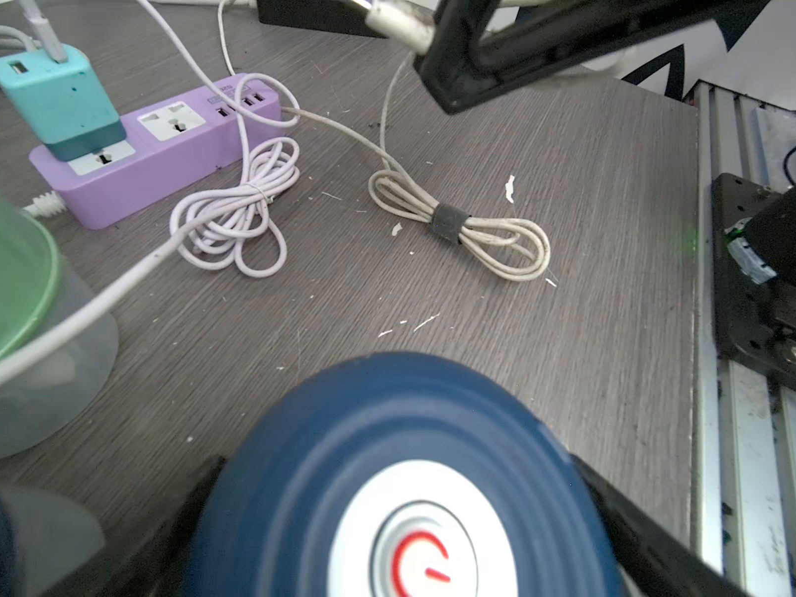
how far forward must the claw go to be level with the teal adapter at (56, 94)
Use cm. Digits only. 14.2
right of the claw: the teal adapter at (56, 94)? No.
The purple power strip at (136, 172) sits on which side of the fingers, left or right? left
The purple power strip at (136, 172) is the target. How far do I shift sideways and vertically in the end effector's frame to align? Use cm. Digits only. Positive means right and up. [-16.0, 5.3]
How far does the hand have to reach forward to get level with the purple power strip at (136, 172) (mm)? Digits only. 159
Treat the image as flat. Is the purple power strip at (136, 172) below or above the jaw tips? Above.
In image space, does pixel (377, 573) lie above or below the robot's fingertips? Below.
